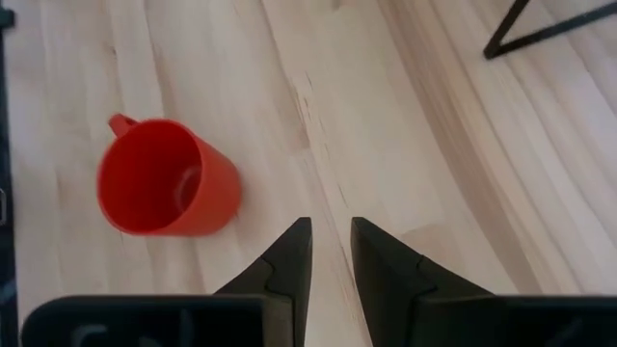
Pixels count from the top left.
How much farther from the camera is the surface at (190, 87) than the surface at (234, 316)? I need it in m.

about 0.31 metres

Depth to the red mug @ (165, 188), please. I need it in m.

about 0.29 metres

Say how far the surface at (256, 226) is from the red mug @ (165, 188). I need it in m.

about 0.09 metres

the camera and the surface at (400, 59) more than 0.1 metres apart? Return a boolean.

true

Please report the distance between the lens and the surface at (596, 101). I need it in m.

about 0.27 metres

